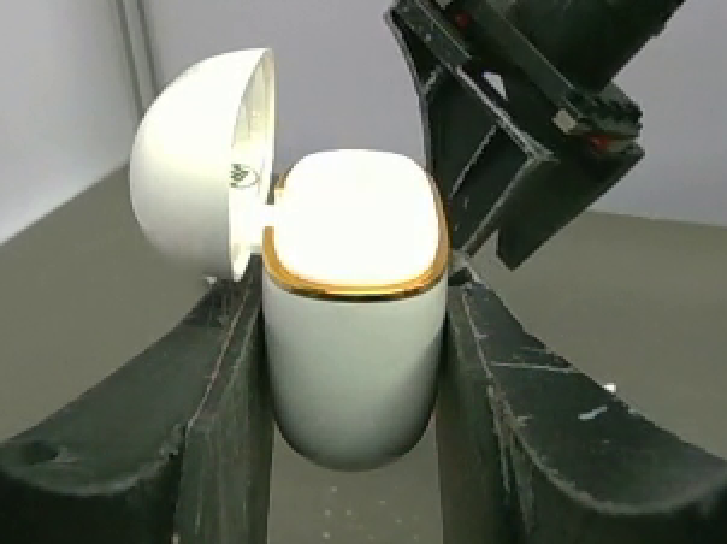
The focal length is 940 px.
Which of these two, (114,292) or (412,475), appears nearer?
(412,475)

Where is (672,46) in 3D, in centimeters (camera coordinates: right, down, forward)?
(25.4, -18.5, 75.7)

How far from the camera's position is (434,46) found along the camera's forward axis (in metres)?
0.399

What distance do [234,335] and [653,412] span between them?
50.0cm

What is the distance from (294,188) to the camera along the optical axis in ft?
0.425

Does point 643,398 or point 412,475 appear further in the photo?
point 643,398

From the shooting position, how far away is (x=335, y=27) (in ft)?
2.887

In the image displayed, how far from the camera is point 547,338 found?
642 mm

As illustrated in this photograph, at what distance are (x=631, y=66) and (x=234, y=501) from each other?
0.751 metres

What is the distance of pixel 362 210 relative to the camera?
12.3 centimetres

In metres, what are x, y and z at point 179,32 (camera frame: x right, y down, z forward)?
(-0.194, -0.252, 0.965)

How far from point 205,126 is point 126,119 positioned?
929mm

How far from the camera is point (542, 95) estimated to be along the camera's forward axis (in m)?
0.403

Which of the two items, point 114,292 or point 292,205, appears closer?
point 292,205

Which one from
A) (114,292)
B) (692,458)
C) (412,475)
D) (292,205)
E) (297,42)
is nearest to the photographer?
(692,458)

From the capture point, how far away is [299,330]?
11.1 cm

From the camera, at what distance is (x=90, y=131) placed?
3.156 feet

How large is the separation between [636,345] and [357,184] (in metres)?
0.531

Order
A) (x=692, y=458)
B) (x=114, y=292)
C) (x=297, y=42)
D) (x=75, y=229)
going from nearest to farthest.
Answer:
(x=692, y=458)
(x=114, y=292)
(x=75, y=229)
(x=297, y=42)

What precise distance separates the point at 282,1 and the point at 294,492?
525 millimetres

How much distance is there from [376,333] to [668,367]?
0.530 metres

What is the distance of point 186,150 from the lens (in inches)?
4.91

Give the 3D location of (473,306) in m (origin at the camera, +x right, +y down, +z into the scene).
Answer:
(0.014, 0.004, 0.119)
